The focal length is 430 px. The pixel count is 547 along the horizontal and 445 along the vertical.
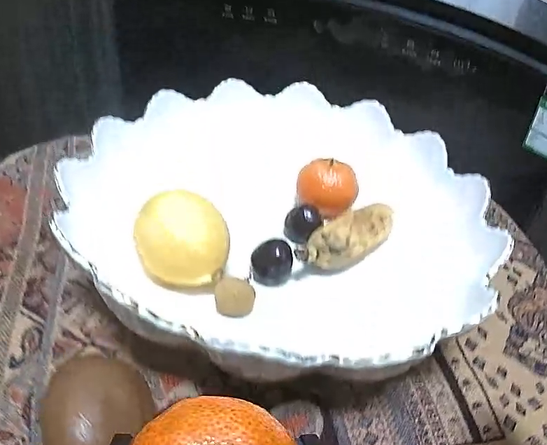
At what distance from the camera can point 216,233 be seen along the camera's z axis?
0.243 meters

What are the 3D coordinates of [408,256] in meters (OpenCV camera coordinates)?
(0.096, 0.020, 0.298)

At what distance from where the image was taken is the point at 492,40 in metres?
0.399

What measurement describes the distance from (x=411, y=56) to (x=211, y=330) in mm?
383

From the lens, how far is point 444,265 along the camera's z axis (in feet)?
0.890

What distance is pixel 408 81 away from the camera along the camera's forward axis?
46.5 centimetres

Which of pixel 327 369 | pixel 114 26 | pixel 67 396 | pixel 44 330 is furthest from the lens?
pixel 114 26

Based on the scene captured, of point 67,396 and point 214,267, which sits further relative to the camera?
point 214,267

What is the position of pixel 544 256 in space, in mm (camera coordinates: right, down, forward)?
(362, 19, 495)

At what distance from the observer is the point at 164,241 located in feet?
0.766

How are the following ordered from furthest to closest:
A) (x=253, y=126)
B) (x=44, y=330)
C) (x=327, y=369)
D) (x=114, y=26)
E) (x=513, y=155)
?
(x=114, y=26), (x=513, y=155), (x=253, y=126), (x=44, y=330), (x=327, y=369)

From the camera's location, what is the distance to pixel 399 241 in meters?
0.311

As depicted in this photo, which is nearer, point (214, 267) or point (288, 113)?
point (214, 267)

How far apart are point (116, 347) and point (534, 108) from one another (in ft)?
1.556

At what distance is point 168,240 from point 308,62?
35.3cm

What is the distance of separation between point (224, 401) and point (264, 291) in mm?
166

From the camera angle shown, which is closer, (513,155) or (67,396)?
(67,396)

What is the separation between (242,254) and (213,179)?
0.082m

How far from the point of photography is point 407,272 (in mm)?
286

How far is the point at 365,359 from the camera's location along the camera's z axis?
0.538 ft

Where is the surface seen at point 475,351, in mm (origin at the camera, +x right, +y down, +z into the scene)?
(136, 76, 254)

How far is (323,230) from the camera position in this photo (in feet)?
0.899

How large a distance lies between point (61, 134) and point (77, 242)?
457mm
